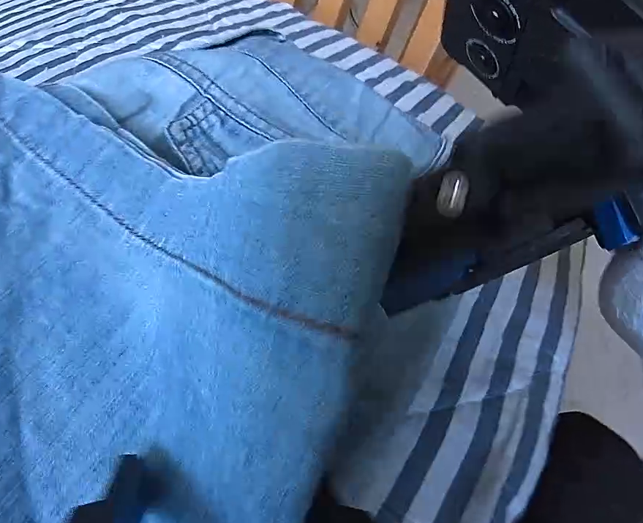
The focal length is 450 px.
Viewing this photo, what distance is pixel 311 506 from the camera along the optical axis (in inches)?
3.68

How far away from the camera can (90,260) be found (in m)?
0.138

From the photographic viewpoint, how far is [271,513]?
9.3cm

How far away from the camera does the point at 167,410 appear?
0.113 m

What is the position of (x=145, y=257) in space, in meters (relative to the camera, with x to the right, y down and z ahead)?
(-0.055, -0.002, 0.136)

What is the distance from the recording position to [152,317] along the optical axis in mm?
129

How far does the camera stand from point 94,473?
104 mm

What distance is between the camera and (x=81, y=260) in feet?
0.452

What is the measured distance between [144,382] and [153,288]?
30 mm

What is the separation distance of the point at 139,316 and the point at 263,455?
0.200 ft

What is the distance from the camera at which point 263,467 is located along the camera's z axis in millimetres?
97

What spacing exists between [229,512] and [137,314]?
0.221 ft

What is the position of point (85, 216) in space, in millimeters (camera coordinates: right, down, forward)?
(-83, -19, 145)

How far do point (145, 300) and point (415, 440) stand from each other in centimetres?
10.5

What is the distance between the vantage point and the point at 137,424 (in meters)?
0.113

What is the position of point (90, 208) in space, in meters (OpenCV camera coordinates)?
(-0.081, -0.022, 0.146)
